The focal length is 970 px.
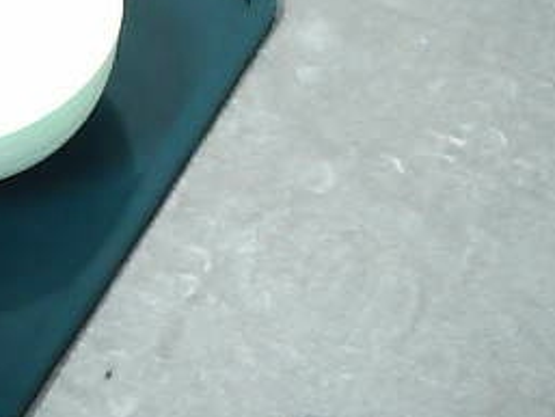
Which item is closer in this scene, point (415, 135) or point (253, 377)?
point (253, 377)

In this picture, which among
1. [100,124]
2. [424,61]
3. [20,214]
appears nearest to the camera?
[20,214]

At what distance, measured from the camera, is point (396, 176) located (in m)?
0.40

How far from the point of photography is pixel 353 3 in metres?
0.45

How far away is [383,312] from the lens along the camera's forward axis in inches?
14.23

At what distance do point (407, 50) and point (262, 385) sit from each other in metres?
0.17

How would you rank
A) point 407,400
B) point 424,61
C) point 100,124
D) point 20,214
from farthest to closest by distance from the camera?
point 424,61
point 100,124
point 20,214
point 407,400

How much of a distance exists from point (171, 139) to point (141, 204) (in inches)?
1.29

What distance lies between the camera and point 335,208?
15.19 inches

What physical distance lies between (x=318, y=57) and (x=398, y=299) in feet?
0.40

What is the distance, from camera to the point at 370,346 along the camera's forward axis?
0.35m

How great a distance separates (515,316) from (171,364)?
0.406ft

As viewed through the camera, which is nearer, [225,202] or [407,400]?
[407,400]

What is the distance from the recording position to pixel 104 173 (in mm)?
384

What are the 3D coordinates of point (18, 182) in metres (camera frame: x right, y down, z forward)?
(-0.103, -0.010, 0.379)

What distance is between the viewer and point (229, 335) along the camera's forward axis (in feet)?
1.15

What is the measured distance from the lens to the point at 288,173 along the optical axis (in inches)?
15.52

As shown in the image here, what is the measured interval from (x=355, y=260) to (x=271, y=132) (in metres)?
0.07

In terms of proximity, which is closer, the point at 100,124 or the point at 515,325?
the point at 515,325

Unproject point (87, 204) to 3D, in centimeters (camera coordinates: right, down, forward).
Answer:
(-7.4, -0.2, 37.5)

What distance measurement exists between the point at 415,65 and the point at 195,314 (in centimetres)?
15.3

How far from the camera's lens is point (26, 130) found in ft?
1.07

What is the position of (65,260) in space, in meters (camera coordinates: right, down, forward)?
(-0.079, 0.019, 0.359)
